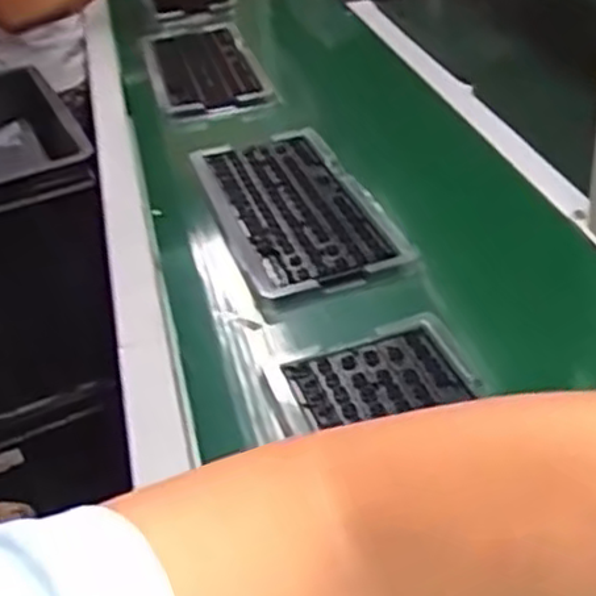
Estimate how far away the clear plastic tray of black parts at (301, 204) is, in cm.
89.8
